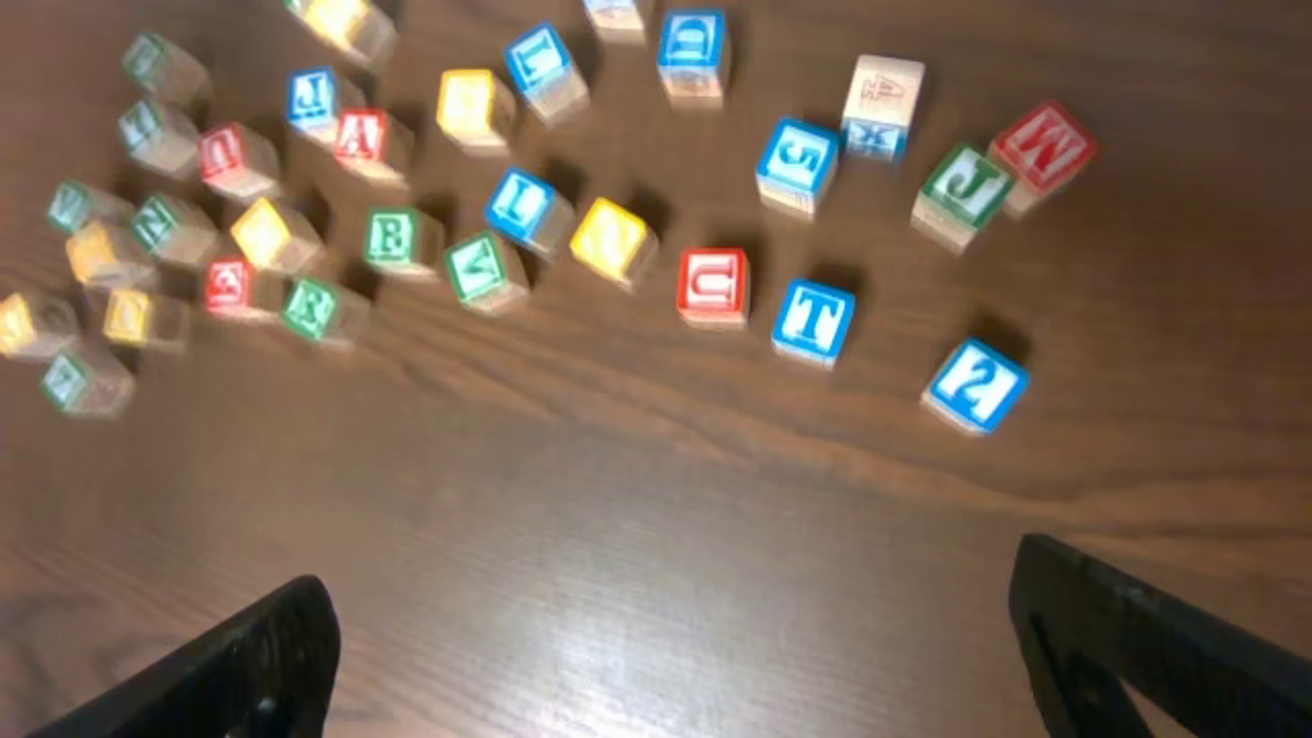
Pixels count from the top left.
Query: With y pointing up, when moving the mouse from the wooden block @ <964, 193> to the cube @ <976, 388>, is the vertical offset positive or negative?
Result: negative
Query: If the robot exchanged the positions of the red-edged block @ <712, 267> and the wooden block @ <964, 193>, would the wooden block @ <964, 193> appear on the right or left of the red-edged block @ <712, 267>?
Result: left
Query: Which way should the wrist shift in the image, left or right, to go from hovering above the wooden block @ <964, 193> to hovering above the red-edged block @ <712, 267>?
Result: left
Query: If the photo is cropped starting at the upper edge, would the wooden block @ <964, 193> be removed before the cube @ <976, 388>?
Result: yes
